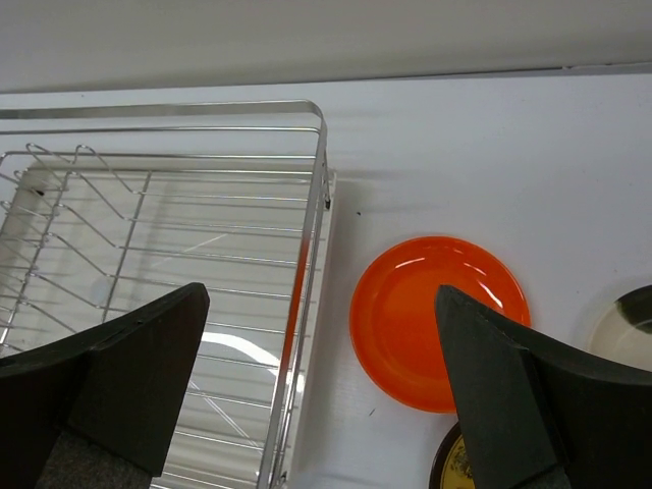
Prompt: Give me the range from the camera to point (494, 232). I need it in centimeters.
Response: 37.5 centimeters

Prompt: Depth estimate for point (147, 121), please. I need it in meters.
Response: 0.509 meters

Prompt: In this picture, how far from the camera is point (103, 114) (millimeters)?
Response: 348 millimeters

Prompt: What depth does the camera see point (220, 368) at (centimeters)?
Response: 35.8 centimeters

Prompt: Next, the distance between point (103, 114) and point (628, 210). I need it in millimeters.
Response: 475 millimeters

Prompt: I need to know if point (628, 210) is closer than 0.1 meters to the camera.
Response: no

